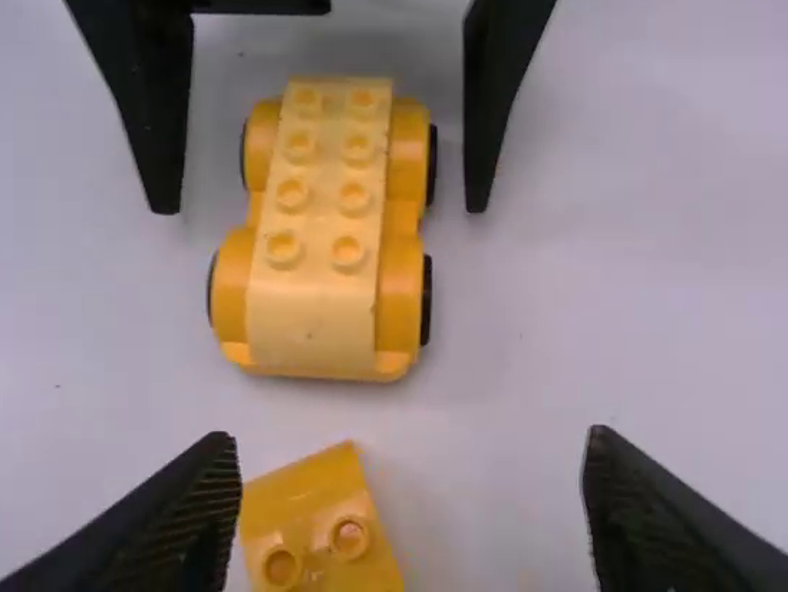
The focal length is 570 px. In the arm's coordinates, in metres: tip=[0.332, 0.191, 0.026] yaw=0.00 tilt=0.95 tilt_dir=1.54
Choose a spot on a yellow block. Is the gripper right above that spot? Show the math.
Yellow block: at (313, 525)
Spot straight below the gripper: (401, 497)
Offset right in the image ≈ -0.021 m
Offset up in the image ≈ -0.008 m
Image right, in the arm's axes = (cos(yaw), sin(yaw)) = (cos(0.00), sin(0.00)) = (1.000, 0.000)
Image up, in the arm's axes = (-sin(yaw), cos(yaw)) = (0.000, 1.000)
Move = offset right × image right + offset up × image up = -0.021 × (1.000, 0.000) + (-0.008) × (0.000, 1.000) = (-0.021, -0.008) m
New position = tip + move = (0.332, 0.191) + (-0.021, -0.008) = (0.311, 0.183) m
Distance to move = √((-0.021)² + (-0.008)²) = 0.022 m
Lined up (within 0.02 m)? 0.022 ≥ 0.02, so no
